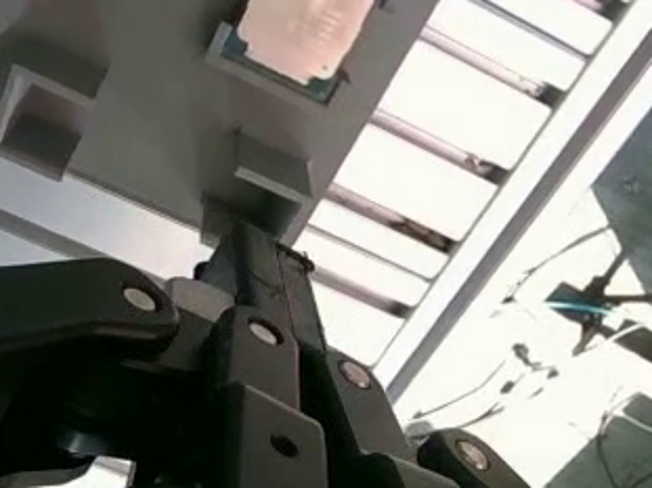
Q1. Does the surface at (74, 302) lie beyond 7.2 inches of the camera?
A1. nope

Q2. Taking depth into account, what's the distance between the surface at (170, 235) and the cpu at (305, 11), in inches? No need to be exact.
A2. around 5 inches

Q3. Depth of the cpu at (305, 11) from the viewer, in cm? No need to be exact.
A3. around 33 centimetres

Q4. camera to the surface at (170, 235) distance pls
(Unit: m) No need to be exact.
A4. around 0.39 metres

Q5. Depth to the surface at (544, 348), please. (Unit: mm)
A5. around 1443 millimetres

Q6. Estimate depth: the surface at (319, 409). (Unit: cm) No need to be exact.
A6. around 12 centimetres

